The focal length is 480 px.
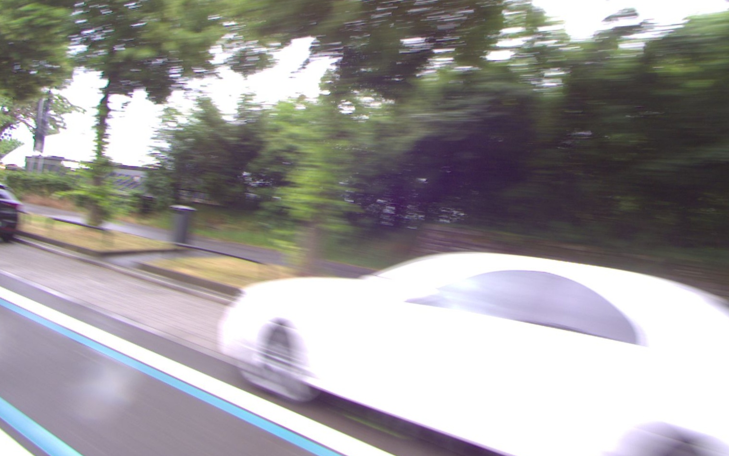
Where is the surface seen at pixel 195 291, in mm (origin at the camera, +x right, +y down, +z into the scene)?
(-2914, 1059, 8351)

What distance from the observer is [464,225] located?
14.2 m

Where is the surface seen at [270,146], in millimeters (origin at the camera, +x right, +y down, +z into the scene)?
(-3424, -2867, 17518)

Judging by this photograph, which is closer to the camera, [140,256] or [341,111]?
[341,111]

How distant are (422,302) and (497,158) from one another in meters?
10.5

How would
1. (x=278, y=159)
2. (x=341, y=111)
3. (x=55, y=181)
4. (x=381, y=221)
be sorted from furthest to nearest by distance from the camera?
1. (x=55, y=181)
2. (x=278, y=159)
3. (x=381, y=221)
4. (x=341, y=111)

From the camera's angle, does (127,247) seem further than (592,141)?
Yes

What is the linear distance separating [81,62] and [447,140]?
10061 millimetres

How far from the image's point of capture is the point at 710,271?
9746 millimetres

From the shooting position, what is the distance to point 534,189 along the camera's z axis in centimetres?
1323

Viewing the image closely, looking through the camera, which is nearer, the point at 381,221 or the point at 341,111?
the point at 341,111

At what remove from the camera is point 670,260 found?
395 inches

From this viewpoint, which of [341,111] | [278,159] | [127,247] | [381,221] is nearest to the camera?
[341,111]

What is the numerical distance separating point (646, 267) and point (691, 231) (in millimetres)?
2076

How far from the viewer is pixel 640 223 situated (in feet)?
36.9

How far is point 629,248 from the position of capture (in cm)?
1056

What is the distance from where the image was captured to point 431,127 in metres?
10.7

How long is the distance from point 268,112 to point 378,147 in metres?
6.93

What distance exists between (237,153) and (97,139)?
311 inches

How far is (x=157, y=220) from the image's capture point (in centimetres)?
2020

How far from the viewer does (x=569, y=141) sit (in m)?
12.5

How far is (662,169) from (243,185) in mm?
16577

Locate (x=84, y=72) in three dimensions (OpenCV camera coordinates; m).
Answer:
(-6.84, -3.65, 11.93)
